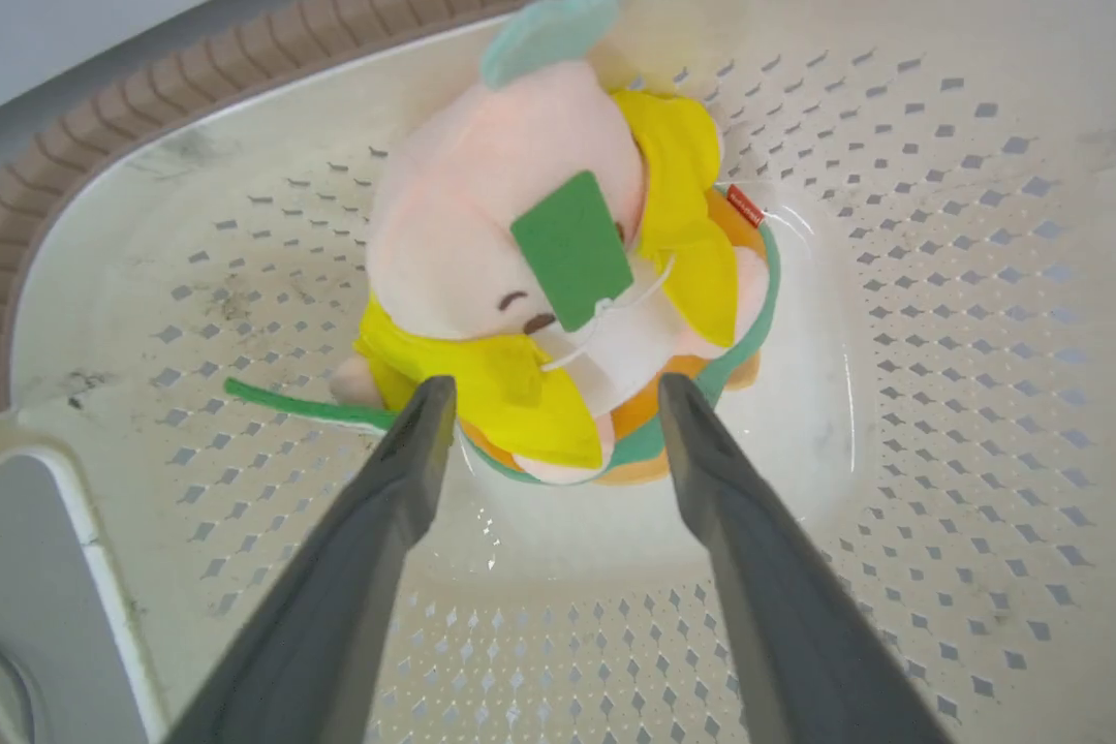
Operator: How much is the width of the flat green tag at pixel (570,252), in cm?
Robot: Approximately 2.1cm.
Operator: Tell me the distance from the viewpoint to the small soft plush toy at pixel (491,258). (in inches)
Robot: Approximately 4.3in.
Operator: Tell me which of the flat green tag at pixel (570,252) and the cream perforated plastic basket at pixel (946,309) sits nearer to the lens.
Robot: The flat green tag.
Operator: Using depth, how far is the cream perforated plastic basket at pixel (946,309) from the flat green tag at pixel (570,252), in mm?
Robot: Approximately 162mm.
